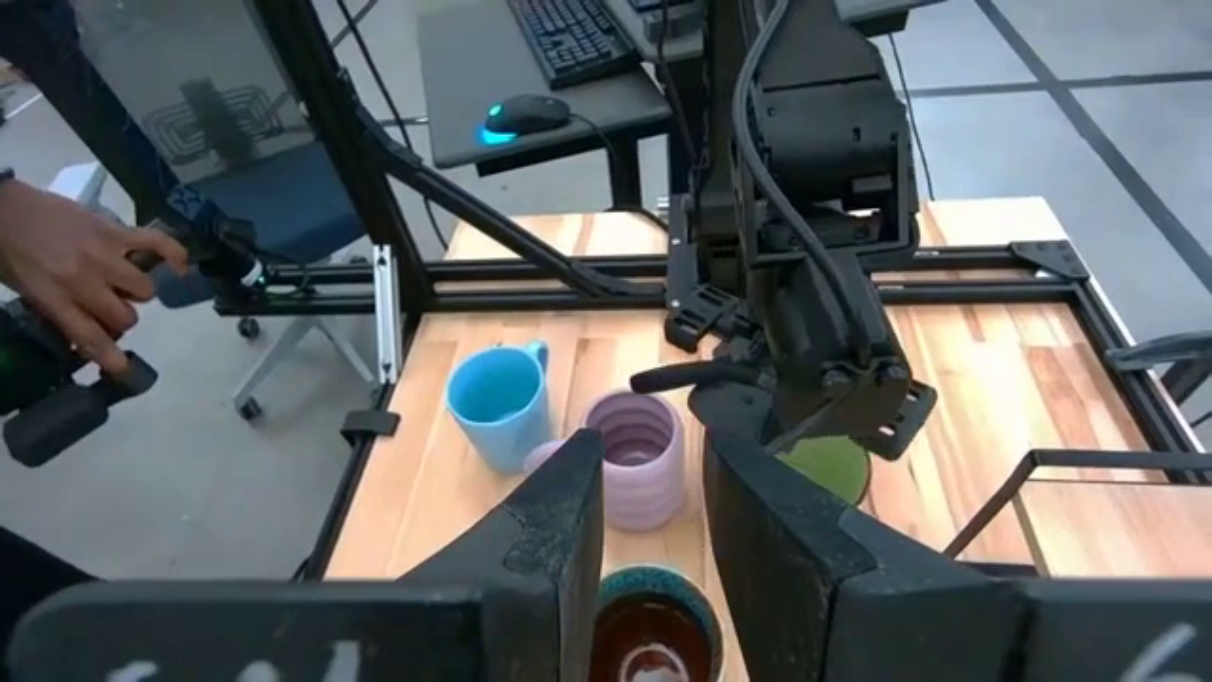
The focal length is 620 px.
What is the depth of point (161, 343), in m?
2.01
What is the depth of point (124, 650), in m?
0.04
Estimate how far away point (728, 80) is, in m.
0.50
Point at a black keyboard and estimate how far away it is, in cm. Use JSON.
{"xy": [582, 48], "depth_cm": 100.1}
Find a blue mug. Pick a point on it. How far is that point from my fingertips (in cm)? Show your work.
Where the fingertips would meet: at (660, 448), depth: about 10.9 cm
Blue mug: at (499, 379), depth: about 58.3 cm
Ahead = object depth - fingertip depth = 58.3 - 10.9 = 47.4 cm
Right of the fingertips: about -10.6 cm
Down from the fingertips: about 1.6 cm
Straight-line distance = sqrt(ahead^2 + right^2 + down^2) = sqrt(47.4^2 + (-10.6)^2 + 1.6^2) = 48.6 cm
